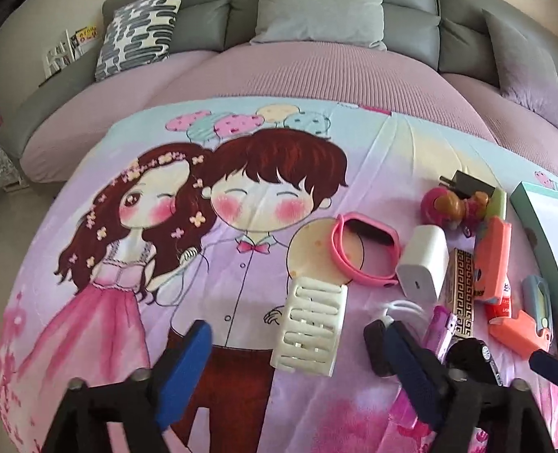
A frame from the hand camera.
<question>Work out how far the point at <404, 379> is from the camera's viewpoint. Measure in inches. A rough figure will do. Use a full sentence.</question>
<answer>From the viewpoint of this photo, the point at <404, 379> is 3 in away.</answer>
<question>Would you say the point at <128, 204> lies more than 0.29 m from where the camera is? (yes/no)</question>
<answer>no</answer>
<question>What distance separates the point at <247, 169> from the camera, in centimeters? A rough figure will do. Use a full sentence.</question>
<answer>Relative to the camera, the point at <247, 169> sits at a depth of 24 cm.</answer>
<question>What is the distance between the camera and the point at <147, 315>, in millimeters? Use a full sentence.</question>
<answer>In this image, the depth of the point at <147, 315> is roughly 163 mm.</answer>
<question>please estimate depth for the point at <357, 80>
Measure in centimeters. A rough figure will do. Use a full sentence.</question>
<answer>The z-distance from the camera to the point at <357, 80> is 41 cm.</answer>
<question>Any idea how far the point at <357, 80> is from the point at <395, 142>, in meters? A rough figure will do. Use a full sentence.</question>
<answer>A string stretched from the point at <357, 80> to the point at <395, 142> would measure 0.23 m.</answer>
